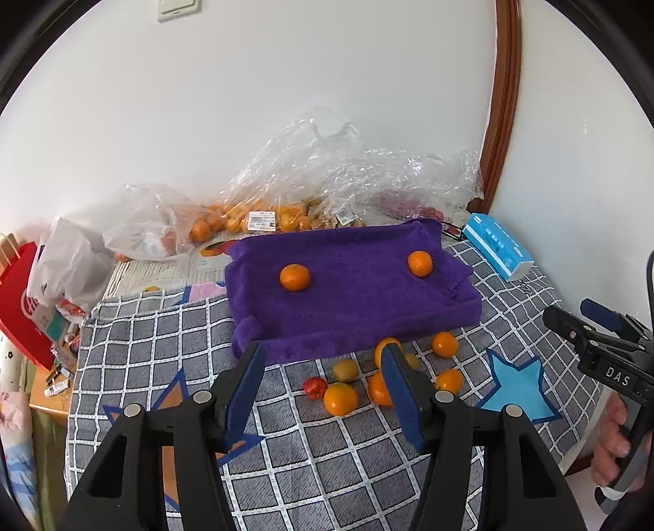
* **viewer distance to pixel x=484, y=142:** 0.531 m.
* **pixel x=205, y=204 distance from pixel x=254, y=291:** 0.290 m.
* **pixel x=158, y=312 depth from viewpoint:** 0.309 m.
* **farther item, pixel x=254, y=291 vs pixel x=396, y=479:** Pixel x=254, y=291.
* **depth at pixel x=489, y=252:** 0.417 m.
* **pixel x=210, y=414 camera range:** 0.067 m.
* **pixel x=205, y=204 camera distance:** 0.478 m.
